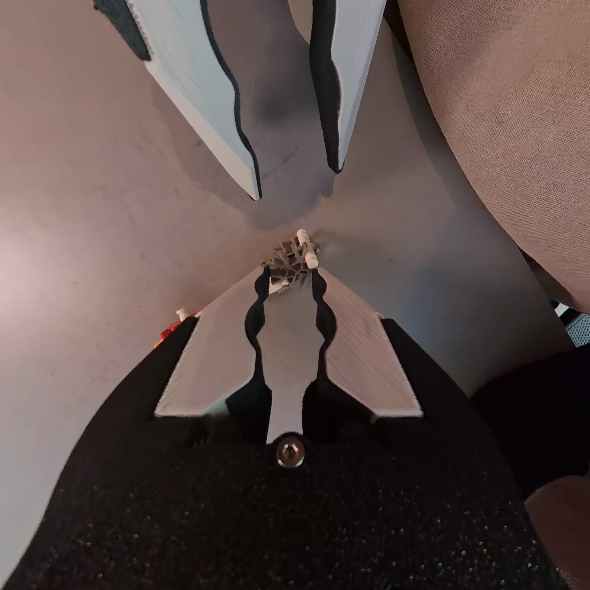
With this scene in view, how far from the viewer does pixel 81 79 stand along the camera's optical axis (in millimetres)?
138

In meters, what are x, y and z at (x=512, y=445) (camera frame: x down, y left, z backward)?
(0.107, -0.154, -0.175)

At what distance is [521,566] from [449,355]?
0.560ft

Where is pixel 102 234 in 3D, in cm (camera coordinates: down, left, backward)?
(-3.7, 11.9, -15.3)

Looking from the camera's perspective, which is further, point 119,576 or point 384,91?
point 384,91

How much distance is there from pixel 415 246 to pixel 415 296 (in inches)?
1.38

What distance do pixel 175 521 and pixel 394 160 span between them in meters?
0.193

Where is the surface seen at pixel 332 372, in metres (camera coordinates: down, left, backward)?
(0.023, -0.011, -0.074)

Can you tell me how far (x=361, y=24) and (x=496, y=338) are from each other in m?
0.211

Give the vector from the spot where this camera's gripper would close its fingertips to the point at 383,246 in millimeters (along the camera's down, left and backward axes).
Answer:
(-19, -61, -18)

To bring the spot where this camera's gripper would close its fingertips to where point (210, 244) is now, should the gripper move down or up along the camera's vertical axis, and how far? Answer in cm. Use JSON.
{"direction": "up", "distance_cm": 1.8}

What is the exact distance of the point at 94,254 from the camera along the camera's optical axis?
154mm

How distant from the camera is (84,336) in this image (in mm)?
163

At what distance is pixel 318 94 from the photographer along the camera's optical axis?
0.111 meters

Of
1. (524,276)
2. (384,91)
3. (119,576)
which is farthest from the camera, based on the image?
(524,276)

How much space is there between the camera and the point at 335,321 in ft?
0.311

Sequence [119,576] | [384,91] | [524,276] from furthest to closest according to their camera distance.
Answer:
[524,276] > [384,91] > [119,576]

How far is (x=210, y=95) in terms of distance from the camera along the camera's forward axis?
0.085 meters

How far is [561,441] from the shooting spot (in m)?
0.171

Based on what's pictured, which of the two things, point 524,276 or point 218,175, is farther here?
point 524,276

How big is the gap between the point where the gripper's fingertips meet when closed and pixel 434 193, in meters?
0.109

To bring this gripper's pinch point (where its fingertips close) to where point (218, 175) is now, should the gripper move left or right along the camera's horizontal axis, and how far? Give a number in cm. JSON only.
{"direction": "left", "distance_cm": 4.7}

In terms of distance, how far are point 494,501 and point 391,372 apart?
3.3cm

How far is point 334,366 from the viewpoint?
2.99 inches

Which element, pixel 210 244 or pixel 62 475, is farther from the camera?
pixel 210 244

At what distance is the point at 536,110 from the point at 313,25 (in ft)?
0.357

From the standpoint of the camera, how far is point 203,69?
80 mm
